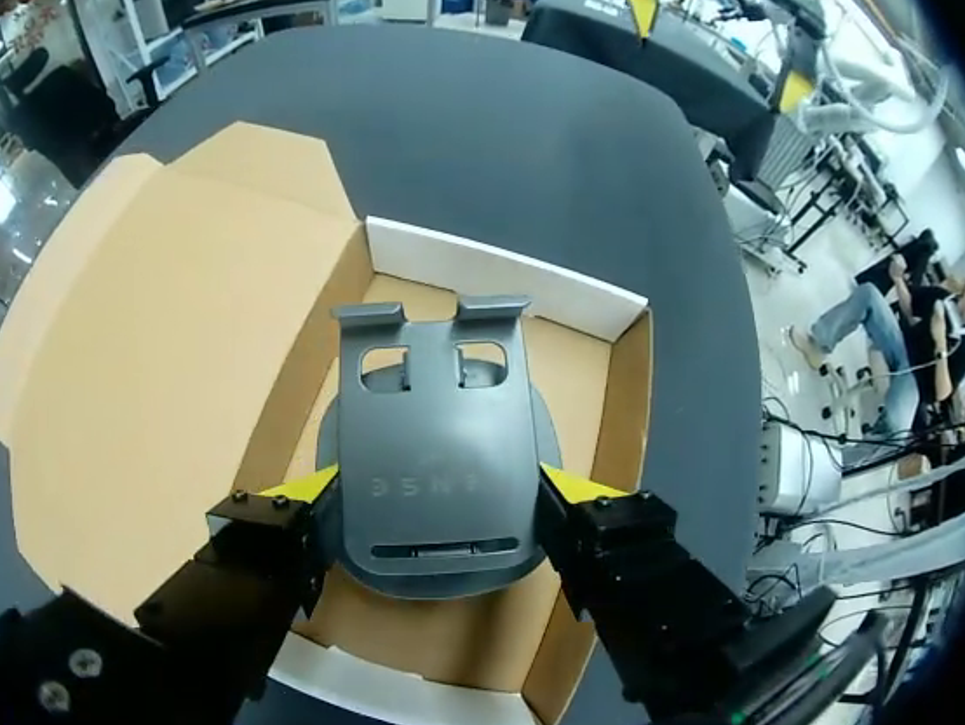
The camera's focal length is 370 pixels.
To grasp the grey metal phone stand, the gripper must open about 0.062 m.
